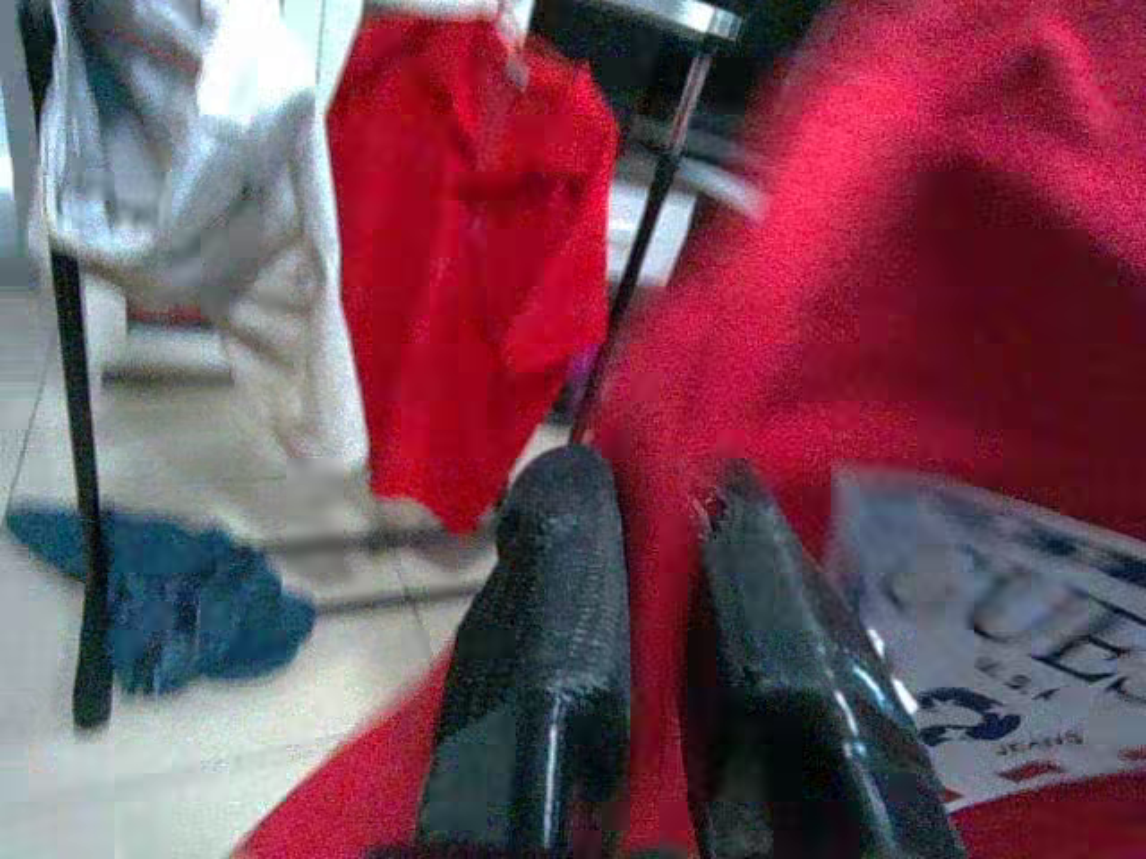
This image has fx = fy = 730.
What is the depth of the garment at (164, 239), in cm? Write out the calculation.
Real span: about 23.5 cm
Edge pixels: (69, 253), (333, 216)
Span in pixels = sqrt((333 - 69)^2 + (253 - 216)^2) = 267 px
Distance from the camera = focal length * real span / span in pixels = 730 * 23.5 / 267 = 64.3 cm
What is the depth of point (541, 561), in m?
0.07
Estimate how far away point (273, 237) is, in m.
0.74
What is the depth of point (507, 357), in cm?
90.0
